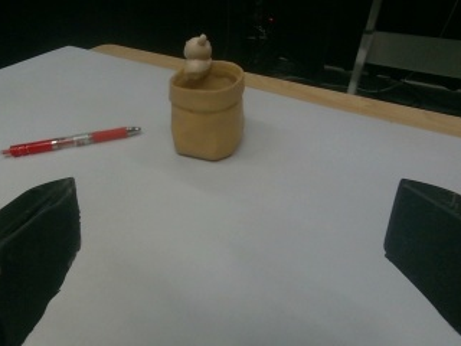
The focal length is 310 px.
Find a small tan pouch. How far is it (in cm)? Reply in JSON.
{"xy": [206, 120], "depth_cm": 28.4}
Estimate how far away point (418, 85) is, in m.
1.87
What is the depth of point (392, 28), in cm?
145.4
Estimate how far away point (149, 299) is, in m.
0.20
